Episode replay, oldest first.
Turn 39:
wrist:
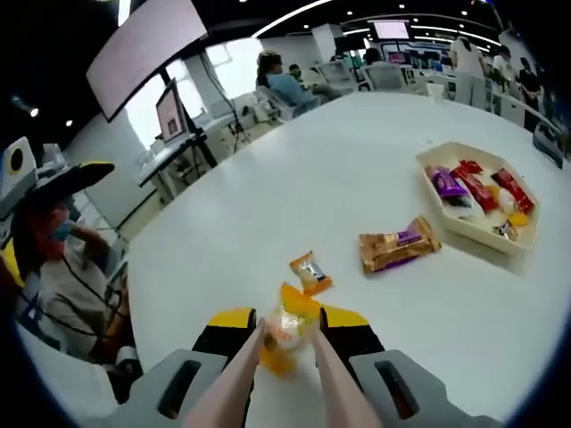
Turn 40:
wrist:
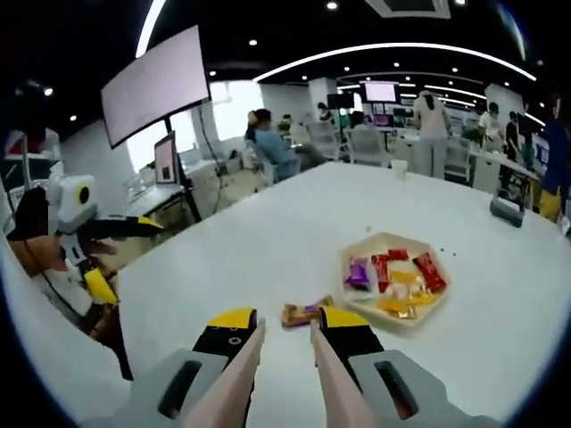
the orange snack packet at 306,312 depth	0.25 m.
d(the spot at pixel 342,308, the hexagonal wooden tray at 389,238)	0.18 m.
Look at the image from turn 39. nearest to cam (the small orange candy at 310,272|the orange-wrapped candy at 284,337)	The orange-wrapped candy.
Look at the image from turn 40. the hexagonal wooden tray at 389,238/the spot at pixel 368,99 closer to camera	The hexagonal wooden tray at 389,238.
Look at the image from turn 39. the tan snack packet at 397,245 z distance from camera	0.14 m.
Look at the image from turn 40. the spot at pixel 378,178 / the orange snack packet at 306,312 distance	0.69 m.
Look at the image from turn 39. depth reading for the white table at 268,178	0.34 m.
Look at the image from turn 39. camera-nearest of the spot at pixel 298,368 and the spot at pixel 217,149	The spot at pixel 298,368.
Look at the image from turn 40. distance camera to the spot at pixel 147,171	1.98 m.
